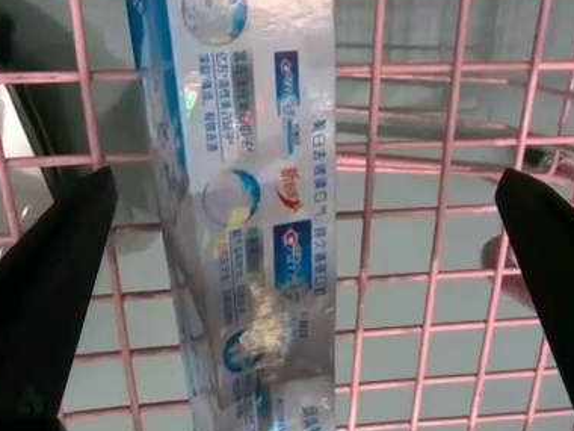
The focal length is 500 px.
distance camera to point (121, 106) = 28 in
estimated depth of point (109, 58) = 28 in
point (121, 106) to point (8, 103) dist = 9 in
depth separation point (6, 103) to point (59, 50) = 8 in
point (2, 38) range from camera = 26 in
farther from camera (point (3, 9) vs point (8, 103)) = point (3, 9)
